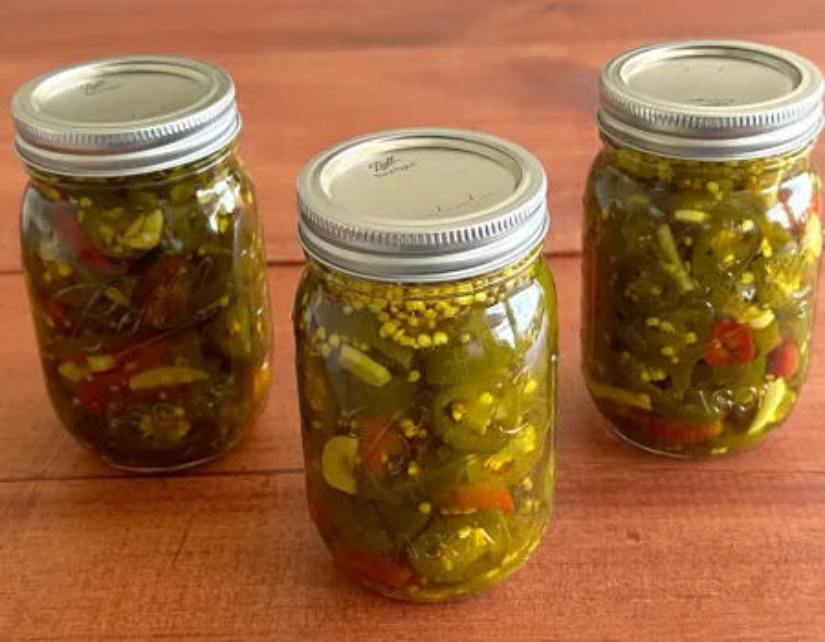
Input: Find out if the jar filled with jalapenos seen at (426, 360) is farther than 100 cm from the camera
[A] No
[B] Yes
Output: A
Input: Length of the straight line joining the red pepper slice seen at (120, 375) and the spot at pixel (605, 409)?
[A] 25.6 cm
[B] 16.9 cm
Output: B
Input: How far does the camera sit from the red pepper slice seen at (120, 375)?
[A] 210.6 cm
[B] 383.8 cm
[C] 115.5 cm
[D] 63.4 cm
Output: D
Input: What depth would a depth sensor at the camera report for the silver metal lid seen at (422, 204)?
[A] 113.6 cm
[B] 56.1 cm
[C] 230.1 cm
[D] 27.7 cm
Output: B
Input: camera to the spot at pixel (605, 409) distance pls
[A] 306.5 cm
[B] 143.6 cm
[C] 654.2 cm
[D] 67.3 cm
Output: D
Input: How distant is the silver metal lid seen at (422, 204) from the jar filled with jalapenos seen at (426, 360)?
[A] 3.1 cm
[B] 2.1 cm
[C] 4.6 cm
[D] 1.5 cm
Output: C
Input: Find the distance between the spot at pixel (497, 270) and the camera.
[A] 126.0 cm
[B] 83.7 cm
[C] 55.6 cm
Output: C
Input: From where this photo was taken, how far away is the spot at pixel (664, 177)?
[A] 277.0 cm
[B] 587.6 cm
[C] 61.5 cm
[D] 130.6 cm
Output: C
